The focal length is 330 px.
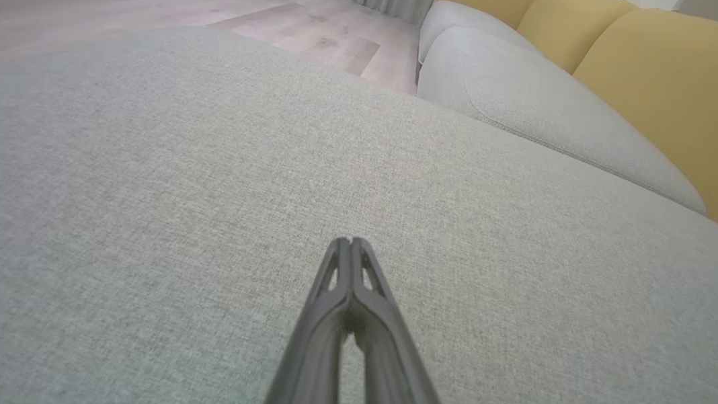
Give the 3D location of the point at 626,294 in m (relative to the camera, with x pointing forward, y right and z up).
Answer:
(0.216, 0.179, -0.062)

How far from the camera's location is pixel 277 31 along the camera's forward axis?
1734 mm

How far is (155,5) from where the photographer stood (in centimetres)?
149.8

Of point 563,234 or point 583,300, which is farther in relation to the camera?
point 563,234

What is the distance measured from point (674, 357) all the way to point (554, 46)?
6.282 ft

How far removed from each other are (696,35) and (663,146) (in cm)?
35.9

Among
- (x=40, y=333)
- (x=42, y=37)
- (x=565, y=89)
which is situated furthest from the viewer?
(x=42, y=37)

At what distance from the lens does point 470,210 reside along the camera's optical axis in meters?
0.234

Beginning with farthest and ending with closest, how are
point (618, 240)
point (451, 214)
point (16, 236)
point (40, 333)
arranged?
1. point (618, 240)
2. point (451, 214)
3. point (16, 236)
4. point (40, 333)

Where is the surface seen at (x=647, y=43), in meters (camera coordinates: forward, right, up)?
(1.080, 0.938, 0.517)

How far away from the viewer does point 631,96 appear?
1049 millimetres

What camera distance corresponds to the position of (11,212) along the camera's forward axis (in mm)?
138

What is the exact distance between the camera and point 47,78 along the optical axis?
22.3 cm

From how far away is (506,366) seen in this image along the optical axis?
6.08 inches

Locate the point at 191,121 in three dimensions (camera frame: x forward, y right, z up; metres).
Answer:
(0.221, -0.114, 0.055)

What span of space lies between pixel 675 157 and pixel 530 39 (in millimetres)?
1535

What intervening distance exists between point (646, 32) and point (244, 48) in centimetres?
137.4

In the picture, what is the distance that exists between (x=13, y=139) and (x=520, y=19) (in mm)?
2871

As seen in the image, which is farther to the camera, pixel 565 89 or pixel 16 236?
pixel 565 89

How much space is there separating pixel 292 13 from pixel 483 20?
1167 millimetres

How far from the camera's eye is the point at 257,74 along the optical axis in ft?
1.019

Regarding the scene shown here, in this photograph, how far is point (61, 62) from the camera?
246mm

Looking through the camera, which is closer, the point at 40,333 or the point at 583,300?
the point at 40,333
